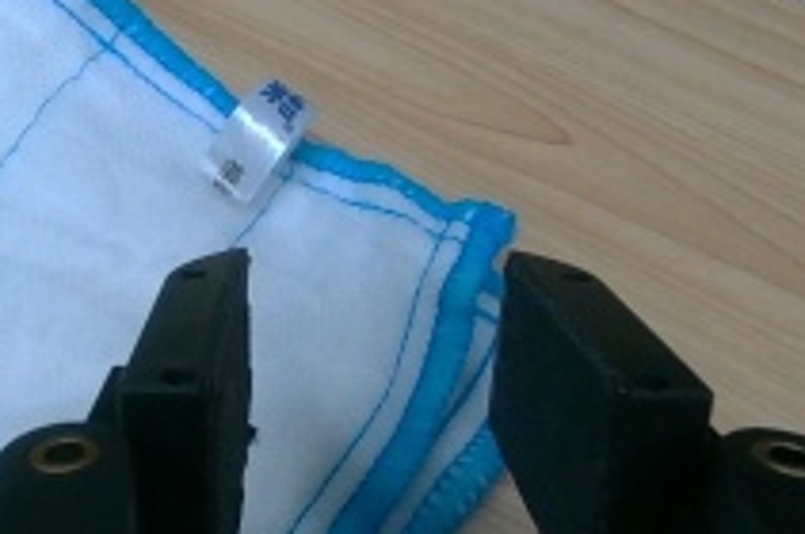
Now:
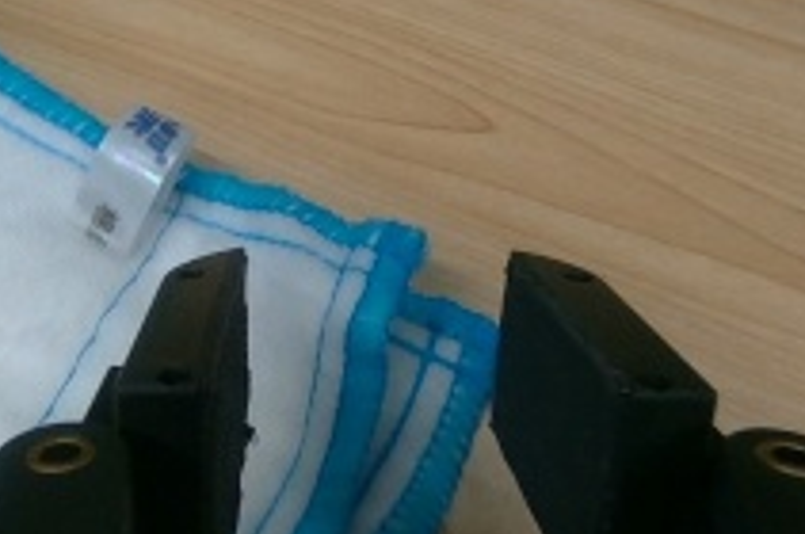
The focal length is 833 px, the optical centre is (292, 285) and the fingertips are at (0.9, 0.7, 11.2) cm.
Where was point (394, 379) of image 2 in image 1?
[470, 344]
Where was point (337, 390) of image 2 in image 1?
[428, 338]
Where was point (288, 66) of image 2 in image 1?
[391, 67]
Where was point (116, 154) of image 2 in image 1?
[246, 117]
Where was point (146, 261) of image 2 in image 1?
[261, 214]
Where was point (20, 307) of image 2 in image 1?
[152, 237]
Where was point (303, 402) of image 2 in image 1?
[395, 347]
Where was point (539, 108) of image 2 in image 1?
[613, 130]
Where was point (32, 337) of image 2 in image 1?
[161, 264]
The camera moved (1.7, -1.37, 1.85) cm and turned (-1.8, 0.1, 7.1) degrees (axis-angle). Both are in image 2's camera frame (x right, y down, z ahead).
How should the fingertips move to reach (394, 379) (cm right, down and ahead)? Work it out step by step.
Match in image 1: (470, 344)
Lens distortion: small
With the camera's turn undone = (470, 344) rotated by (1.8, -0.1, -7.1) degrees = (473, 295)
Disparity in y = 295 - 379 = -84 px
Pixels from centre = 295 - 285 = 10 px
Depth = (focal length × move down - pixels from centre × move ahead) / disparity = (833 × (-1.37) - 10 × 1.85) / (-84) = (-1141.21 - 18.5) / (-84) = -1159.71 / (-84) = 13.8 cm
Right of the camera = (x - centre x) × depth / focal length = (394 - 292) × 13.8 / 833 = 1.7 cm
Down from the camera = (y - centre y) × depth / focal length = (379 - 285) × 13.8 / 833 = 1.6 cm
From the fingertips = (right, down, depth) - fingertips = (1.7, 1.6, 13.8) - (0.9, 0.7, 11.2) = (0.8, 0.9, 2.6) cm
Between the fingers? no
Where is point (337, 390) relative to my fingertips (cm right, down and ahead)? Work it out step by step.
Match in image 1: (428, 338)
Lens distortion: small
With the camera's turn undone = (428, 338) rotated by (1.8, -0.1, -7.1) degrees = (430, 295)
Disparity in y = 295 - 390 = -95 px
Pixels from centre = 295 - 285 = 10 px
Depth = (focal length × move down - pixels from centre × move ahead) / disparity = (833 × (-1.37) - 10 × 1.85) / (-95) = (-1141.21 - 18.5) / (-95) = -1159.71 / (-95) = 12.2 cm
Right of the camera = (x - centre x) × depth / focal length = (337 - 292) × 12.2 / 833 = 0.7 cm
Down from the camera = (y - centre y) × depth / focal length = (390 - 285) × 12.2 / 833 = 1.5 cm
From the fingertips = (right, down, depth) - fingertips = (0.7, 1.5, 12.2) - (0.9, 0.7, 11.2) = (-0.2, 0.8, 1.0) cm
Between the fingers? maybe
